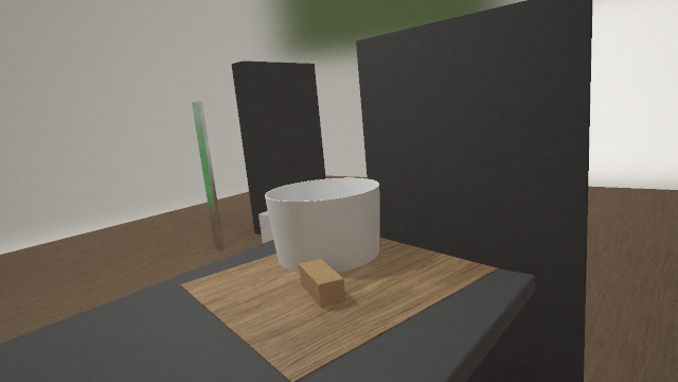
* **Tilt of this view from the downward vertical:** 79°
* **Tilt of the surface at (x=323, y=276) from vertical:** 90°
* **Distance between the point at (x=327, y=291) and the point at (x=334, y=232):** 12 centimeters
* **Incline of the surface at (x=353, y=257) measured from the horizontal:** 85°
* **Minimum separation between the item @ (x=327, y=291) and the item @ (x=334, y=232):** 2 centimeters
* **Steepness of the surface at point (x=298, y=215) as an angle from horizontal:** 87°
